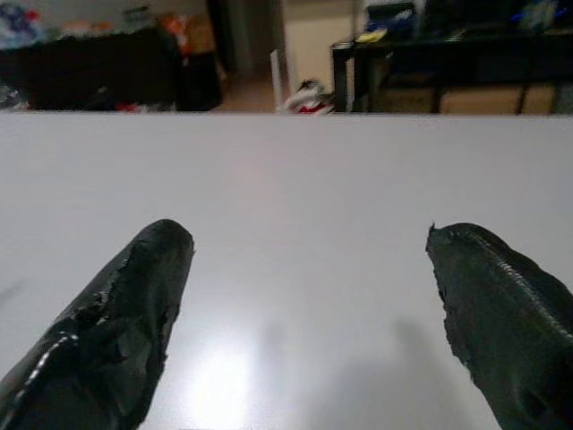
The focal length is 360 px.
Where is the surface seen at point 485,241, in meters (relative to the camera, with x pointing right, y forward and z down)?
(0.044, 0.080, 0.007)

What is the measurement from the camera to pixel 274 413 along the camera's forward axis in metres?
0.17

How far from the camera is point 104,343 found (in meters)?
0.06

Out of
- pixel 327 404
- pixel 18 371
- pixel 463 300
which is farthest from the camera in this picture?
pixel 327 404

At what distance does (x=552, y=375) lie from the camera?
0.06 metres

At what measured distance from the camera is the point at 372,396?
0.17m

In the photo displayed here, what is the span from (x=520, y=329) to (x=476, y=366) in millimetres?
20

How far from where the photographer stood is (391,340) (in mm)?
192

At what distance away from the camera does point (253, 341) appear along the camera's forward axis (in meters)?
0.21

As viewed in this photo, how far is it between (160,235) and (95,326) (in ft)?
0.10

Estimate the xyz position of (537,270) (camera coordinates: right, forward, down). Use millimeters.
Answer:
(48, 69, 11)

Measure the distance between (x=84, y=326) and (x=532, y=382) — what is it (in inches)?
3.03

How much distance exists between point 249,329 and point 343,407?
0.07 metres

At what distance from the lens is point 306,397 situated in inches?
6.80

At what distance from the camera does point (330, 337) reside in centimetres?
20.0

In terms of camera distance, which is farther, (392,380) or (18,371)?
(392,380)

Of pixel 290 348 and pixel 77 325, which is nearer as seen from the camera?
pixel 77 325

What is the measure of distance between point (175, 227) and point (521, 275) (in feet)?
0.26

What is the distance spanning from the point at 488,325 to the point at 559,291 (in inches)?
0.58

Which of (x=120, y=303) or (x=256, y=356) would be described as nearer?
(x=120, y=303)

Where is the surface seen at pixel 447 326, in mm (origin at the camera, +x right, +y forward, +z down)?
(42, 94, 30)

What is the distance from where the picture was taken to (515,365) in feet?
0.22

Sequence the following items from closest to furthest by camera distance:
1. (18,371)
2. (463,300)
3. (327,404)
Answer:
(18,371) < (463,300) < (327,404)
